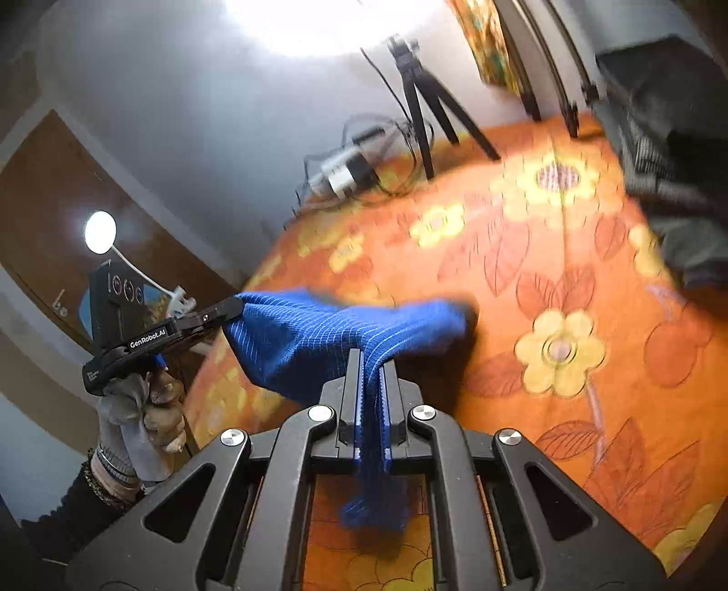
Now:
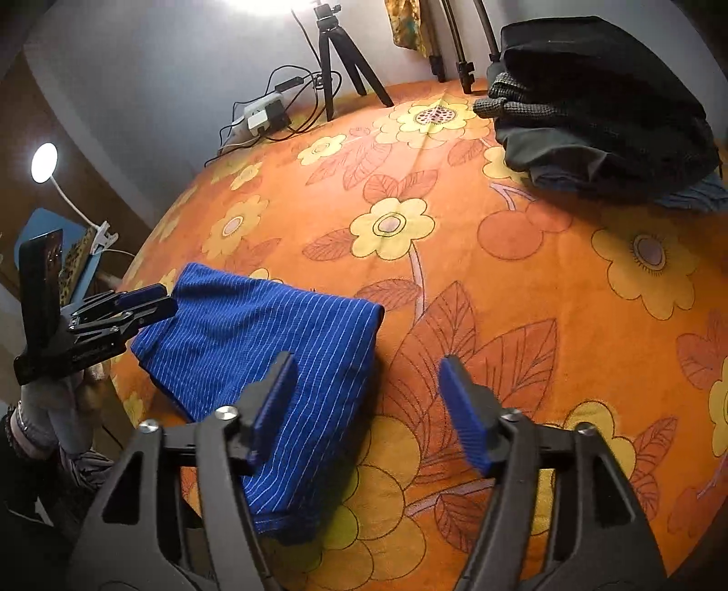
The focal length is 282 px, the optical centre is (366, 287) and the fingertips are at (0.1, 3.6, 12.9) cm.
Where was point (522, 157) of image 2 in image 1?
[682, 260]
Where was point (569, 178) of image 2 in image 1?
[715, 277]
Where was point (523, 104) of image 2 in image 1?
[673, 189]
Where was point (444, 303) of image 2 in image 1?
[620, 444]
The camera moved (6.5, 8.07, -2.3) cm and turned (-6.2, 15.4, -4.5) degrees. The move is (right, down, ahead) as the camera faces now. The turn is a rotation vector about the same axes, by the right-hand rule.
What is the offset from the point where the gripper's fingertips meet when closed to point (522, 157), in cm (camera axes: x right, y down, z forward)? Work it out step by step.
In image 1: (682, 260)
Lens distortion: too large to triangulate
Estimated depth ~ 16.8 cm
Right of the camera ~ 11.6 cm
Down from the camera ~ -9.6 cm
From the fingertips = (right, down, depth) - fingertips = (11.6, -9.6, 16.8) - (0.1, 3.6, 12.9) = (11.5, -13.2, 3.9) cm
Would closing now pinch that exact spot? no
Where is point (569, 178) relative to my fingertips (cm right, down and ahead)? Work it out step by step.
In image 1: (715, 277)
Lens distortion: too large to triangulate
Estimated depth ~ 15.2 cm
Right of the camera ~ 14.7 cm
Down from the camera ~ -7.9 cm
From the fingertips = (right, down, depth) - fingertips = (14.7, -7.9, 15.2) - (0.1, 3.6, 12.9) = (14.6, -11.5, 2.3) cm
Would closing now pinch that exact spot? no
